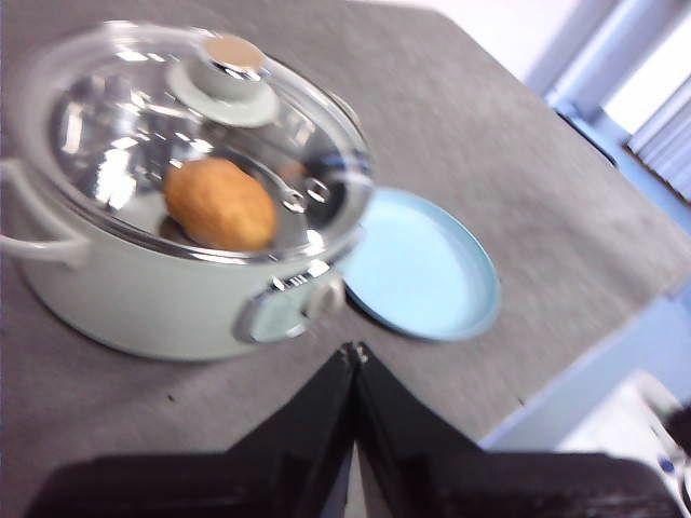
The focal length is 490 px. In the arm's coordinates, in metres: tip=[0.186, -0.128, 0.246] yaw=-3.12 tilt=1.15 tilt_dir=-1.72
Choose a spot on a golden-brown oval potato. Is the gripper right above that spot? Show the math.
Golden-brown oval potato: pixel (218, 204)
Going straight down, the gripper lands: below the picture
Offset right in the picture ≈ -0.050 m
Offset up in the picture ≈ 0.193 m
Picture right, in the arm's axes = (cos(yaw), sin(yaw)) = (cos(-3.12), sin(-3.12)) = (-1.000, -0.022)
Picture up, in the arm's axes = (-sin(yaw), cos(yaw)) = (0.022, -1.000)
Move = offset right × picture right + offset up × picture up = -0.050 × (-1.000, -0.022) + 0.193 × (0.022, -1.000) = (0.054, -0.192) m
New position = tip + move = (0.186, -0.128) + (0.054, -0.192) = (0.240, -0.320) m
Distance to move = √(0.054² + (-0.192)²) = 0.199 m
Lined up (within 0.02 m)? 0.199 ≥ 0.02, so no
